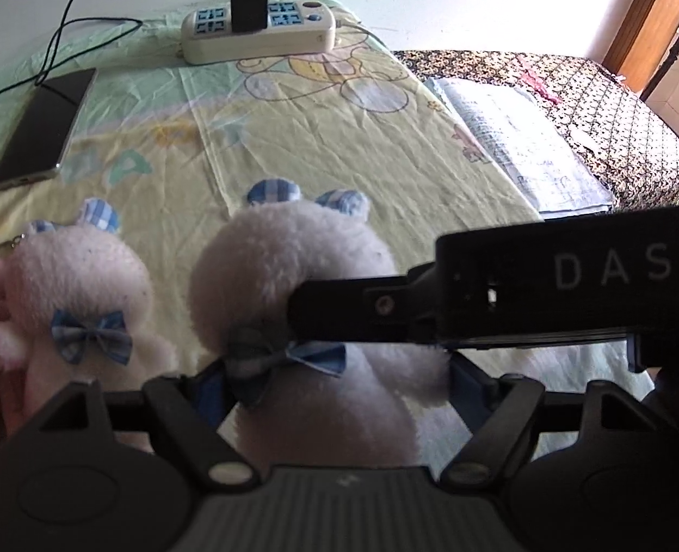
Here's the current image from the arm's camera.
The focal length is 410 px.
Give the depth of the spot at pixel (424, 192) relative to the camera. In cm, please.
29.8
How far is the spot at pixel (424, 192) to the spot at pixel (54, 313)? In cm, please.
25.7
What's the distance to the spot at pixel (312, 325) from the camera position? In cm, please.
10.3
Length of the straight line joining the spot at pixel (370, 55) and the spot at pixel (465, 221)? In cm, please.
24.7
